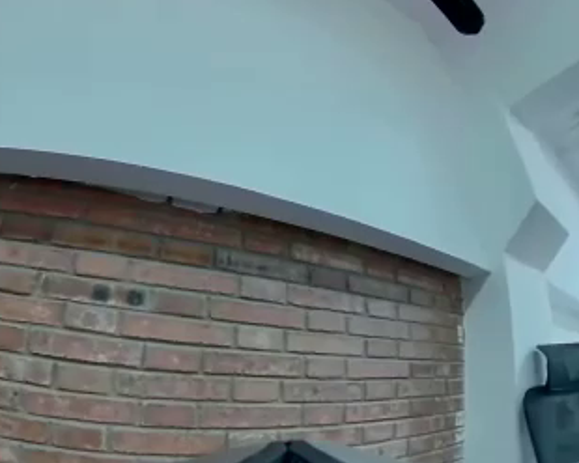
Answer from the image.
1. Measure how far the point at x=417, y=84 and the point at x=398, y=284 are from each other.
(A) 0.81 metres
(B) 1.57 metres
A
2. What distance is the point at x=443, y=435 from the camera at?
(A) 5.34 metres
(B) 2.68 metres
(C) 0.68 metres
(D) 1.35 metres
C
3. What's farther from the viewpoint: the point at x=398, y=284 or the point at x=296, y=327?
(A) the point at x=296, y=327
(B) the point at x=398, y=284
B
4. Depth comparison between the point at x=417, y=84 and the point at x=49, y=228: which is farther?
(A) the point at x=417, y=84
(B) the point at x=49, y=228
A
